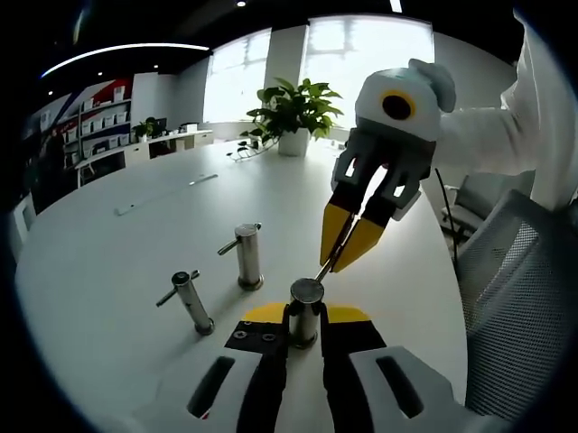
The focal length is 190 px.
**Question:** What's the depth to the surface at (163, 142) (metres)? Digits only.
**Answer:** 2.718

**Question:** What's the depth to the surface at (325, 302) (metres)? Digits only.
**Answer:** 0.175

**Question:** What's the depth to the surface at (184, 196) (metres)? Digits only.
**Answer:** 0.356

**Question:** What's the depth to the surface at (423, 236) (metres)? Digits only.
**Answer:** 0.303

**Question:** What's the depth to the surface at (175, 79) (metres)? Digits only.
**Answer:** 3.291

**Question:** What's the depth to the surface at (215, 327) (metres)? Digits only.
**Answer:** 0.134

